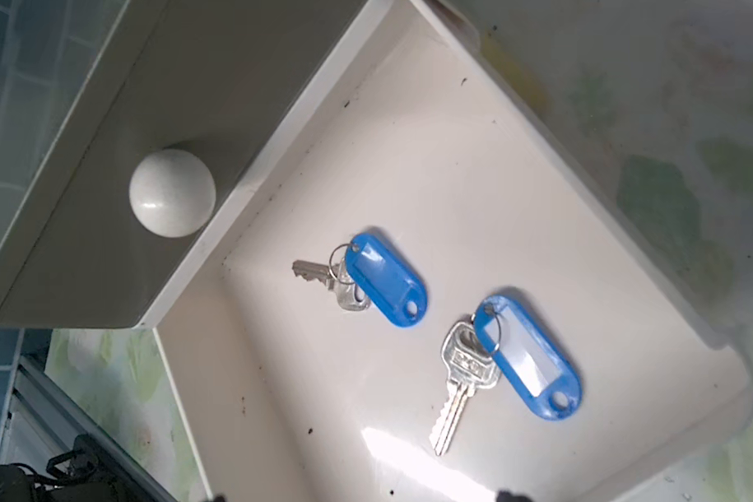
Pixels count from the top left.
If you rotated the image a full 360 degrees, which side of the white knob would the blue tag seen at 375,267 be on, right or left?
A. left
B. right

B. right

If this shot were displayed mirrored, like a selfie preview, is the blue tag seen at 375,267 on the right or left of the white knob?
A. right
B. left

B. left

